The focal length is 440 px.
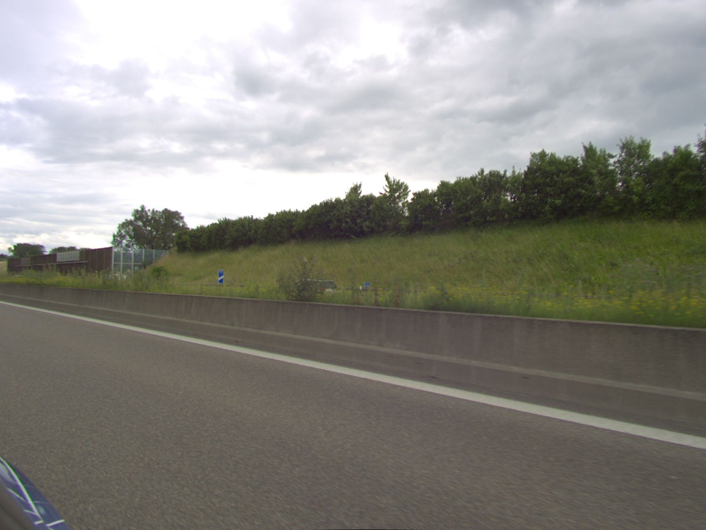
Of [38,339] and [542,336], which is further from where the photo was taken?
[38,339]

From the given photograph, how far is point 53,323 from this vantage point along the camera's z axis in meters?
13.4

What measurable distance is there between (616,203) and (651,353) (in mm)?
36592

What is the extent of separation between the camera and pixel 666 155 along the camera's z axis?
35.1 meters

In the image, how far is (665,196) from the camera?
3392cm

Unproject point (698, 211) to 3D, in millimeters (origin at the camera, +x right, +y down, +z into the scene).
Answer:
(25873, -3910, 31973)

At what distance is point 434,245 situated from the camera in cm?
4444

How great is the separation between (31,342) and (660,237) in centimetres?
3560

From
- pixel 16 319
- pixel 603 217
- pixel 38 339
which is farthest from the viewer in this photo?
pixel 603 217

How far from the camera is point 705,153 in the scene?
31.3 metres

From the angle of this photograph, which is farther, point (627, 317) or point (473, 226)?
point (473, 226)

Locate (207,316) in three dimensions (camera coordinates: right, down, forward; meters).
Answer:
(-3.40, 1.16, 10.46)

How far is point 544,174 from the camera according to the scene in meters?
39.8

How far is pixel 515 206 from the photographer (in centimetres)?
4166

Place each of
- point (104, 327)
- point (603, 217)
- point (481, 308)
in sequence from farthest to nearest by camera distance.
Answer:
1. point (603, 217)
2. point (104, 327)
3. point (481, 308)

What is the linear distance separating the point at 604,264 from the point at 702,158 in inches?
467

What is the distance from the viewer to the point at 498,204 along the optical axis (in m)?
43.3

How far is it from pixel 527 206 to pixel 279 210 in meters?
39.0

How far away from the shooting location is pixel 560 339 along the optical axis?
5033 mm

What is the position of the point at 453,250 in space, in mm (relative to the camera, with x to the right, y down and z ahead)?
(9346, -1335, 40377)

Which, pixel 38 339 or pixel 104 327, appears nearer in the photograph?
pixel 38 339

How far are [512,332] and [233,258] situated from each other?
6766cm

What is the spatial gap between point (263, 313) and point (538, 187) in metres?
37.5
